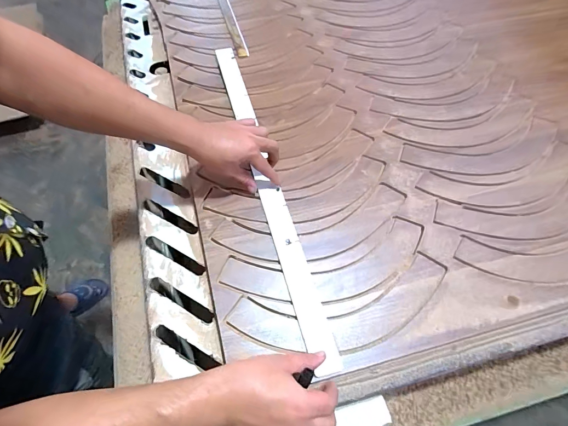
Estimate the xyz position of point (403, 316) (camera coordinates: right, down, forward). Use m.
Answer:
(0.177, 0.155, 0.508)

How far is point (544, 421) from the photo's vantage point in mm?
1231

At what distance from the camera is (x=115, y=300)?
62.0cm

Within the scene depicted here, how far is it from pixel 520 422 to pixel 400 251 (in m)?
1.120

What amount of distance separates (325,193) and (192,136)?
0.264m

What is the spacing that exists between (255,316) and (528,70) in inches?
33.63

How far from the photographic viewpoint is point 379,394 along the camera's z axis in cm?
48.3

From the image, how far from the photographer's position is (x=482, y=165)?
0.671m

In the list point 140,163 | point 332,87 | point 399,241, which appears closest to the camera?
point 399,241

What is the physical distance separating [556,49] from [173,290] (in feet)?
3.504

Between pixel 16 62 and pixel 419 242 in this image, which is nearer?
pixel 16 62

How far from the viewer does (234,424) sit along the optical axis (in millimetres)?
355

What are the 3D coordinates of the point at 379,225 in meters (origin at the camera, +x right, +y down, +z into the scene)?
(0.164, 0.021, 0.586)

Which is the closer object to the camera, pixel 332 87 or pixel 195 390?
pixel 195 390

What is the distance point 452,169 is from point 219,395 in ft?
1.883

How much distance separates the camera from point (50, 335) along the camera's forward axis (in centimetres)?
51.2

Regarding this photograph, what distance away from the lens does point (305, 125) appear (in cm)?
69.2

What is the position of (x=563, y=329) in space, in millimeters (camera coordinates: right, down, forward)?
(425, 179, 542)

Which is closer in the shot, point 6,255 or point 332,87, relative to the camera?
point 6,255

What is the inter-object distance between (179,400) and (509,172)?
2.260 ft

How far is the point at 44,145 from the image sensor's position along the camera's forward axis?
1.620 meters

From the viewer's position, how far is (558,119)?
747mm

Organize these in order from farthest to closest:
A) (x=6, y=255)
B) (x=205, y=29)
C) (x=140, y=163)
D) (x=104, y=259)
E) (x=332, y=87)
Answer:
(x=104, y=259), (x=205, y=29), (x=332, y=87), (x=140, y=163), (x=6, y=255)
